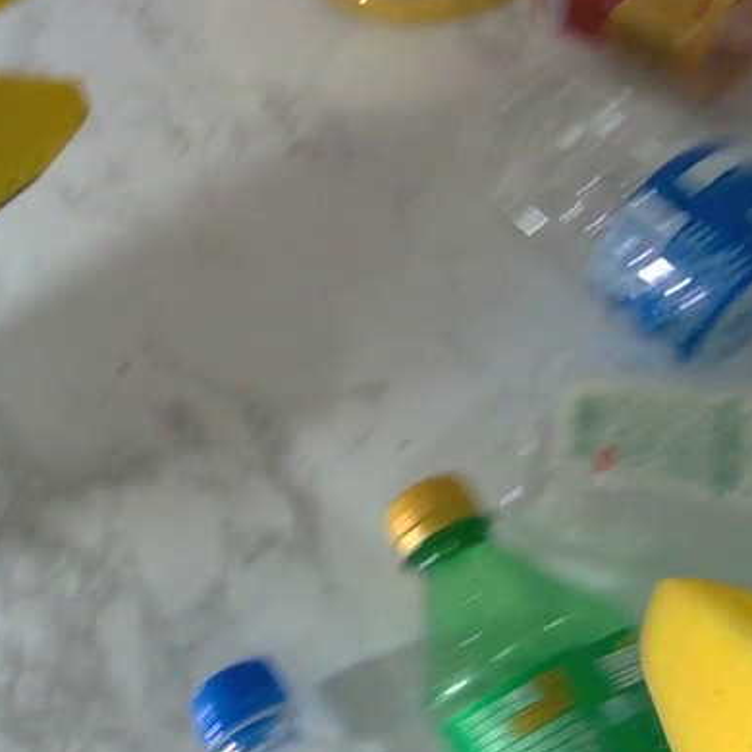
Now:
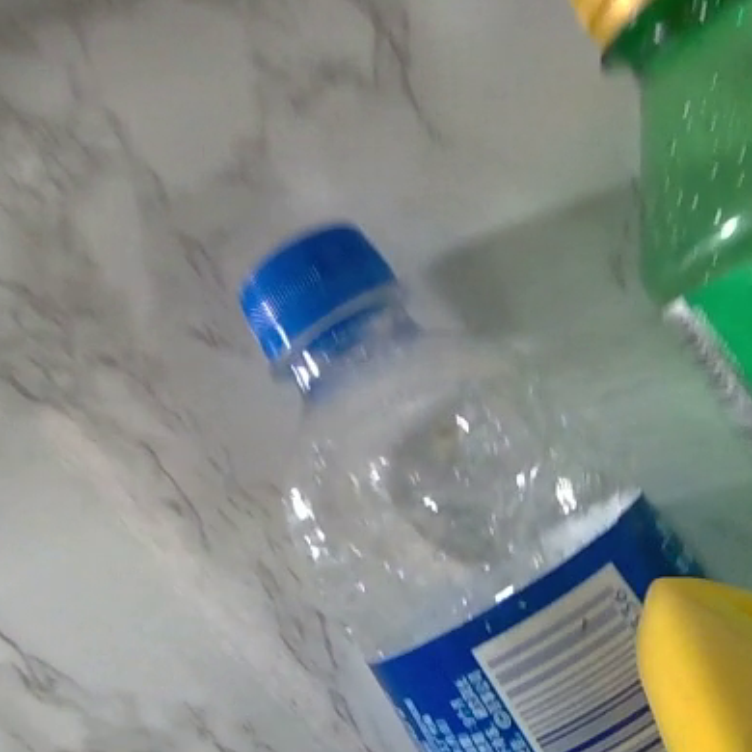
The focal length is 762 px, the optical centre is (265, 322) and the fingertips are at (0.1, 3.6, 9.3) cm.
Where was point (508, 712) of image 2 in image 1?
out of view
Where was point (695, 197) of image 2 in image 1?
[444, 661]
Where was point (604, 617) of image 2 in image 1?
out of view
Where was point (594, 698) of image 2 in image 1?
out of view
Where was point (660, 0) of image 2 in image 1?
[429, 541]
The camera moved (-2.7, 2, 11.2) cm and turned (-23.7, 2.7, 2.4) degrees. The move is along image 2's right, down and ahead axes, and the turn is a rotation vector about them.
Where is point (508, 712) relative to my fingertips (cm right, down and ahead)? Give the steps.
Same point in image 1: out of view, so can't triangulate
Estimated depth ≈ 10.9 cm
Right of the camera = (x − centre x) × depth / focal length = (508 − 265) × 10.9 / 762 = 3.5 cm
Down from the camera = (y − centre y) × depth / focal length = (712 − 322) × 10.9 / 762 = 5.6 cm
From the fingertips = (right, down, depth) − fingertips = (3.5, 5.6, 10.9) − (0.1, 3.6, 9.3) = (3.4, 2.0, 1.6) cm
Between the fingers? no
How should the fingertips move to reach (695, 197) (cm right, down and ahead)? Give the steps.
Same point in image 1: (444, 661)
Lens distortion: small
Corrected for the turn = (444, 661) rotated by (23.7, -2.7, -2.4) degrees = (399, 318)
Parallax in x = 399 − 695 = -296 px
Pixels from centre = 399 − 265 = 134 px
Depth = (focal length × move right − pixels from centre × move ahead) / parallax = (762 × (-2.7) − 134 × 11.2) / (-296) = (-2057.4 − 1500.8) / (-296) = -3558.2 / (-296) = 12.0 cm
Right of the camera = (x − centre x) × depth / focal length = (695 − 265) × 12.0 / 762 = 6.8 cm
Down from the camera = (y − centre y) × depth / focal length = (197 − 322) × 12.0 / 762 = -2.0 cm
From the fingertips = (right, down, depth) − fingertips = (6.8, -2.0, 12.0) − (0.1, 3.6, 9.3) = (6.7, -5.6, 2.7) cm
Between the fingers? no
